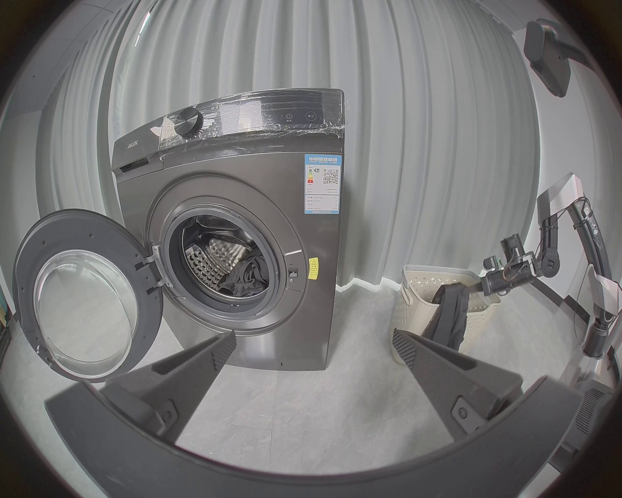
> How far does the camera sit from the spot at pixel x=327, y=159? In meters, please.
0.278
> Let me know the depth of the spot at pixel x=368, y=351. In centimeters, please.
64.2
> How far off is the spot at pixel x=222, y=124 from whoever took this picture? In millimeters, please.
241
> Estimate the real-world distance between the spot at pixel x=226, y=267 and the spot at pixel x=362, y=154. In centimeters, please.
85.5
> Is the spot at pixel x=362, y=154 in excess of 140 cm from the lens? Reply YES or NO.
NO
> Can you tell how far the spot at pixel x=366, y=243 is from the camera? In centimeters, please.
100.3
